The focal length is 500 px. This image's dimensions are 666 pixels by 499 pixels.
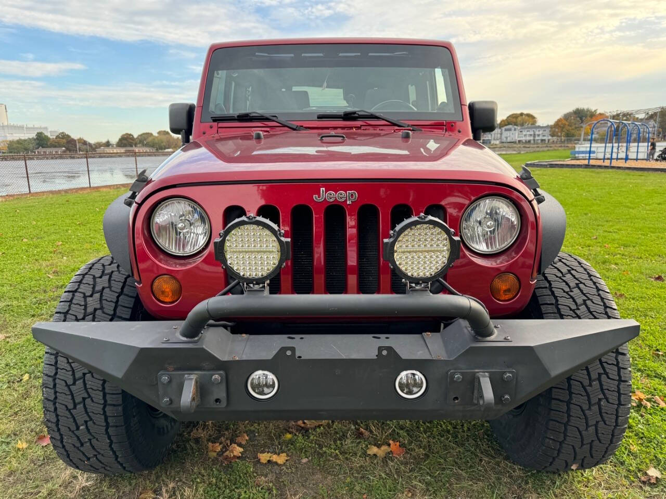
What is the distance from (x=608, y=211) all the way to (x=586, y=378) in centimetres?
905

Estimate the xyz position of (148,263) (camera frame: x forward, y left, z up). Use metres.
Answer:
(1.91, 0.70, -0.05)

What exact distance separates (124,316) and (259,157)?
36.6 inches

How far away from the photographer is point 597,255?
647cm

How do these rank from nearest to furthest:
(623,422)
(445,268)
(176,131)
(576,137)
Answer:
(445,268) → (623,422) → (176,131) → (576,137)

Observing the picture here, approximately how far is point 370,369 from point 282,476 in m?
1.12

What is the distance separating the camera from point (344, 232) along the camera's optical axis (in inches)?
77.1

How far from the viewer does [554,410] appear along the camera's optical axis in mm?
2127

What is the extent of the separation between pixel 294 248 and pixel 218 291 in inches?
13.2

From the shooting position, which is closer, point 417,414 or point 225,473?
point 417,414

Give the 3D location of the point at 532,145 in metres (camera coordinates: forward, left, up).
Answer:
(62.88, -25.07, 13.11)

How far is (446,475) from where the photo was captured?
8.03 feet

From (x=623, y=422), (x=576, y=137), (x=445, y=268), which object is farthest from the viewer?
(x=576, y=137)

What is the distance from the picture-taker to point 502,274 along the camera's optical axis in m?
1.92

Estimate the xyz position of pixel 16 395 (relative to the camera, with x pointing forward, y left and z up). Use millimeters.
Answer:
(3160, 1996, -922)

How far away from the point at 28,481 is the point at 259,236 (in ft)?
6.13

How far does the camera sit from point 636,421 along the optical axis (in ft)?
9.36

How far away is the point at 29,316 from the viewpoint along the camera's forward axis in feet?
14.7

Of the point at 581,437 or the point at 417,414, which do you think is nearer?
the point at 417,414

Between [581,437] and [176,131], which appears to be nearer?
[581,437]

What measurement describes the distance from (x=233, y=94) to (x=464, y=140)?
1516 millimetres

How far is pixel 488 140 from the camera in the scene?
15.9 feet

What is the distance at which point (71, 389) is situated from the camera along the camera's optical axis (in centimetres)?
211
